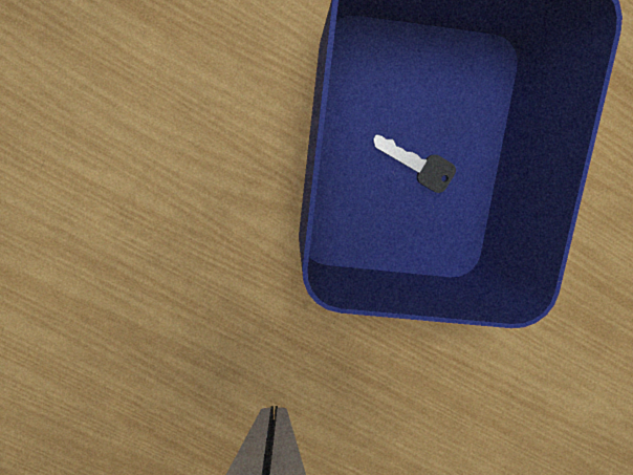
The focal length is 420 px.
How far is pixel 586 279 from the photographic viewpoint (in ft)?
0.883

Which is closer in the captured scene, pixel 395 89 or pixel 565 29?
pixel 565 29

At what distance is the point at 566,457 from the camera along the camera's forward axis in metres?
0.294

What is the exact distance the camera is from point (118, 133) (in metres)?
0.235

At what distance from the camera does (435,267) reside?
0.258 metres

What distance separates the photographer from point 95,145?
9.26 inches

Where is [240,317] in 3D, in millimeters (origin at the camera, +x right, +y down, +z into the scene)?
(-47, 49, 260)

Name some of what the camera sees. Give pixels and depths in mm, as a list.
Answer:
- bin (471, 110): 242 mm
- key (424, 168): 242 mm

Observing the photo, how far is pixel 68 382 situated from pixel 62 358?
0.054 ft

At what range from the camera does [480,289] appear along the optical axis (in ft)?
0.766

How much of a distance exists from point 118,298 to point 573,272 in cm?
28.0

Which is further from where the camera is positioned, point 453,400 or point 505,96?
point 453,400

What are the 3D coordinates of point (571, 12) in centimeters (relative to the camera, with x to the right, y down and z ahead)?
(11.0, -9.7, 18.5)

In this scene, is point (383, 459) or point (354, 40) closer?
point (354, 40)

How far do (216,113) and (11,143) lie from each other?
0.375 feet

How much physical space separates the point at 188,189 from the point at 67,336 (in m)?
0.118

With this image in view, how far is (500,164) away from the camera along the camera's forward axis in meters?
0.246

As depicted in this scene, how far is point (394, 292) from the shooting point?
0.216 meters
